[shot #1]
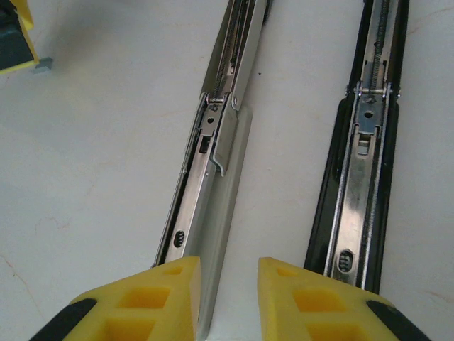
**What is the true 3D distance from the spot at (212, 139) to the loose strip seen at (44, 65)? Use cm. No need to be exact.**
around 25 centimetres

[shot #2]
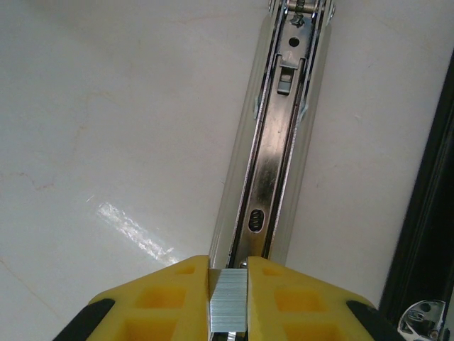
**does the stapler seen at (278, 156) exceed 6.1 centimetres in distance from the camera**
yes

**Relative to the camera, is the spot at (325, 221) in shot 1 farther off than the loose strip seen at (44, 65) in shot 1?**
no

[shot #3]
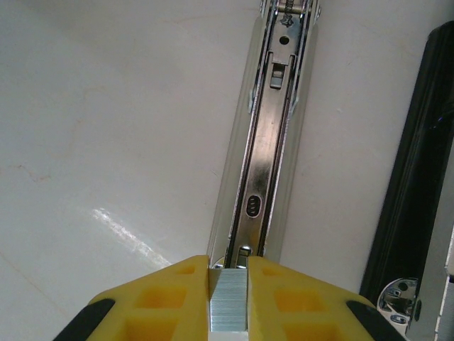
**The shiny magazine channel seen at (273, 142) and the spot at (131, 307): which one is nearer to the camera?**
the spot at (131, 307)

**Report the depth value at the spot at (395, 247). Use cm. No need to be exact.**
around 13 centimetres

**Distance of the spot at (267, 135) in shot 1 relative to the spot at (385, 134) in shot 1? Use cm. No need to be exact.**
around 7 centimetres

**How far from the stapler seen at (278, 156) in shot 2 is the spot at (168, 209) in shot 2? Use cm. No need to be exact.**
around 7 centimetres

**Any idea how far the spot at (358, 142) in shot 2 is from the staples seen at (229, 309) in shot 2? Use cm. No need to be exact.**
around 9 centimetres

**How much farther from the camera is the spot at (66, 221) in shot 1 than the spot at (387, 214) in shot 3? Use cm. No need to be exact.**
8 centimetres

